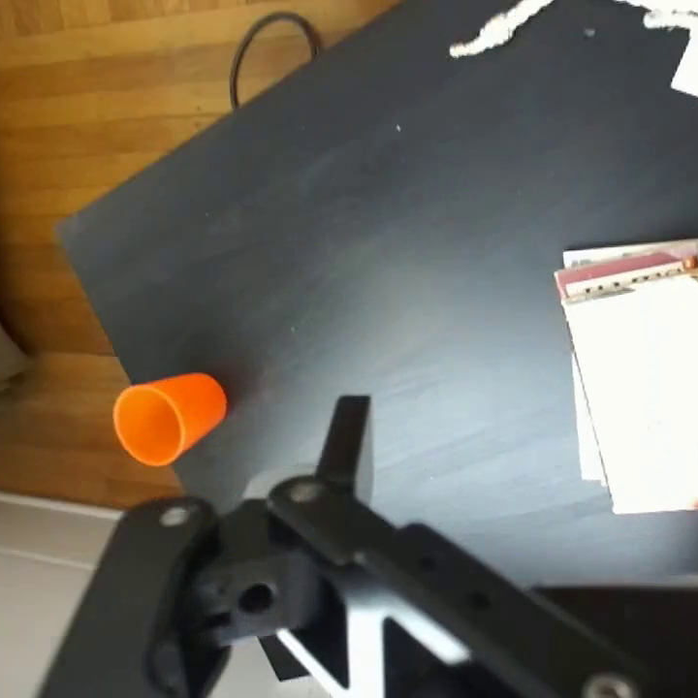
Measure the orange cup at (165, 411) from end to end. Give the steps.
Actual size ~ 10.0 cm
Opposite edges: (124, 446), (208, 376)
Apparent size = sqrt((208 - 124)**2 + (446 - 376)**2) = 109 px
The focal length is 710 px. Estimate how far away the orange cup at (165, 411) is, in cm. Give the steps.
Depth = focal length * actual size / apparent size = 710 * 10.0 / 109 = 65.1 cm
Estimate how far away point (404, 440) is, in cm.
66.6
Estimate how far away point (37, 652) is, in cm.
101.6
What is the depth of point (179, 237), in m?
0.70
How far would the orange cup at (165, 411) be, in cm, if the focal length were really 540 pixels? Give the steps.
Depth = focal length * actual size / apparent size = 540 * 10.0 / 109 = 49.5 cm
